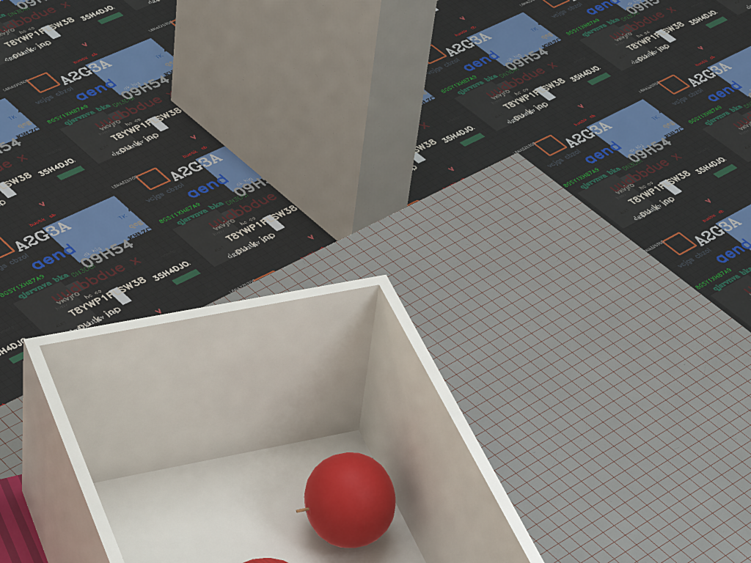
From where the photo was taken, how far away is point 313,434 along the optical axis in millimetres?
2079

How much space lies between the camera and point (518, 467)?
209.0cm

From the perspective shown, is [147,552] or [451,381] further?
[451,381]

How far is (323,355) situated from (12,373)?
1.427 metres

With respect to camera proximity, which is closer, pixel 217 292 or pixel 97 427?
pixel 97 427

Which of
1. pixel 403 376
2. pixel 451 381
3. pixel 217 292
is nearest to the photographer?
pixel 403 376

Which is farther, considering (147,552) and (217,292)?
(217,292)

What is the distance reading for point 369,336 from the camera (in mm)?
2023

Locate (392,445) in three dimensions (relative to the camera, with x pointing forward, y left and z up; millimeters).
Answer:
(2021, -14, -134)

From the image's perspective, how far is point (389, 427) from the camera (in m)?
2.022

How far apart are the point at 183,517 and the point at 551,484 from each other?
0.313 metres

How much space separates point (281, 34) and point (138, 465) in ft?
5.238

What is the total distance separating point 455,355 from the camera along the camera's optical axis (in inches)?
85.99

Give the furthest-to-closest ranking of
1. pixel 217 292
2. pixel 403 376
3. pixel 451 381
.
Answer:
pixel 217 292, pixel 451 381, pixel 403 376

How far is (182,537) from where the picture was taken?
1986 millimetres

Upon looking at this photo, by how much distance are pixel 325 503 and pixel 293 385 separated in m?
0.123

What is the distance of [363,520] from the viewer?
1.949 meters

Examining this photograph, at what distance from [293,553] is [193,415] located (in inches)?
5.49

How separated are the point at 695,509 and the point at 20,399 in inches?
22.71

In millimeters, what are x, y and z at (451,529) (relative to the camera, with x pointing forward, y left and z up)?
(1924, -59, -193)

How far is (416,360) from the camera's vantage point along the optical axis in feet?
6.340

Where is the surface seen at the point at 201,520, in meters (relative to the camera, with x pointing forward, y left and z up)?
(2.002, 0.141, -0.194)

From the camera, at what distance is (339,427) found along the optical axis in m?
2.086
